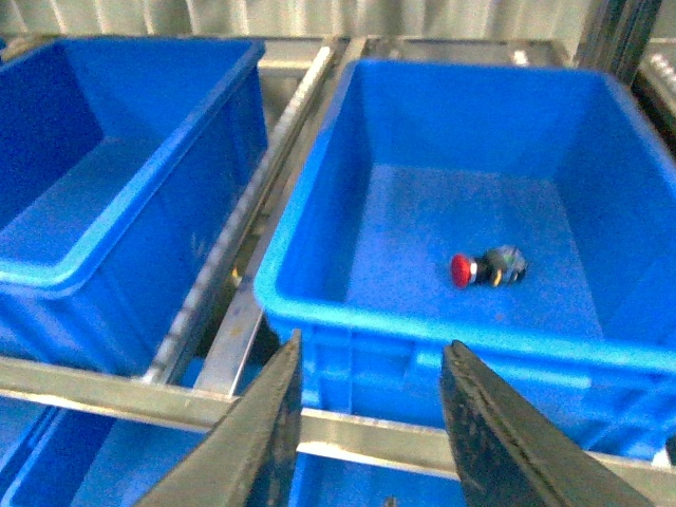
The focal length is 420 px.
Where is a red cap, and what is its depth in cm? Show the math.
Position in the image: (461, 264)
Opposite edges: (461, 254), (461, 287)
Size in pixels = 287 − 254 = 33 px
True size ≈ 4.0 cm
Distance from the camera = focal length × true size / size in pixels = 420 × 4.0 / 33 = 50.9 cm
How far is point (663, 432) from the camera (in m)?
0.30
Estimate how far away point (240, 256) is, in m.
0.59
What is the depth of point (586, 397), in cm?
28.4
